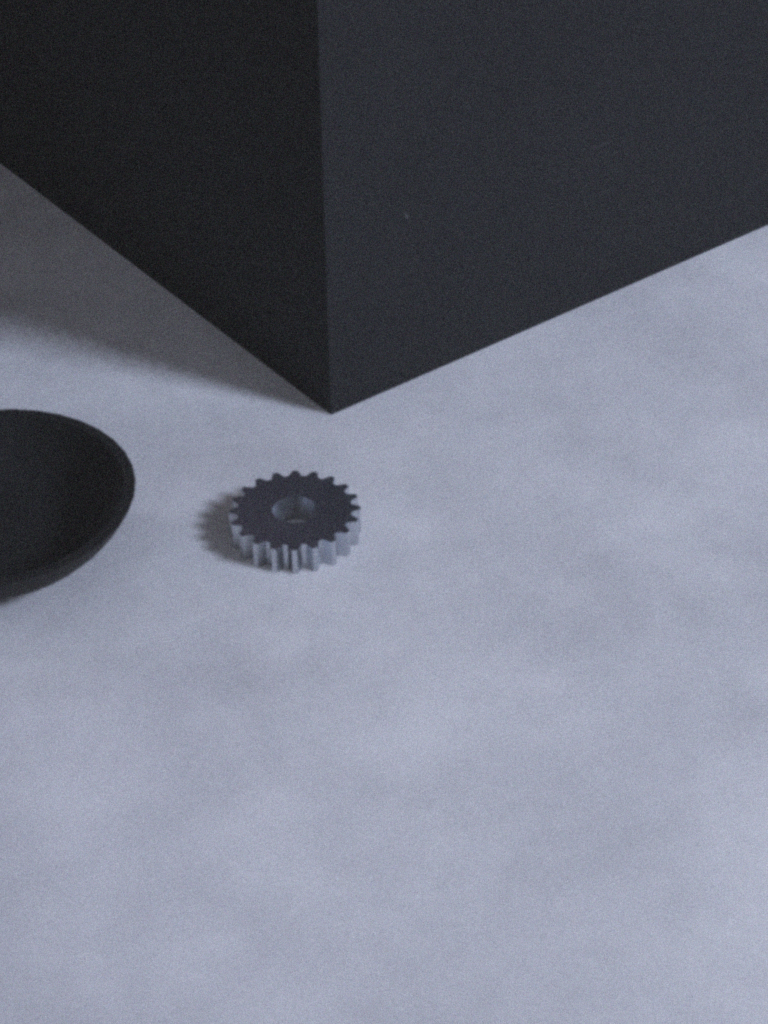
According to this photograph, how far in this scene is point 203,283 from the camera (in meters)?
0.613

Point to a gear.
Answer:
(300, 539)

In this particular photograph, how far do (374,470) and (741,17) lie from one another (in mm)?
187

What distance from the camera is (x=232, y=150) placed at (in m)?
0.566

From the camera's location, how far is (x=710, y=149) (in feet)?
2.057

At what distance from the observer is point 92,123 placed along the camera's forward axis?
634mm

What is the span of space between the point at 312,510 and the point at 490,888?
138mm

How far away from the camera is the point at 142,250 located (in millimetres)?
639

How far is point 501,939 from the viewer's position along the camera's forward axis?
1.381 feet

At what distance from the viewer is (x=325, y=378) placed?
0.573 m

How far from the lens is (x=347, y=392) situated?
0.578m

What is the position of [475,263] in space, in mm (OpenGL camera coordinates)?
(27, 74, -585)

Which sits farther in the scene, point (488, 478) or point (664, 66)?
point (664, 66)

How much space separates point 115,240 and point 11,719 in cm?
22.6

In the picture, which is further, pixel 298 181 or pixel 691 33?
pixel 691 33

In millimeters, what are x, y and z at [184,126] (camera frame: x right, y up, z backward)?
(-59, 115, -584)

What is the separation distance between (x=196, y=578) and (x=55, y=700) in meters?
0.056
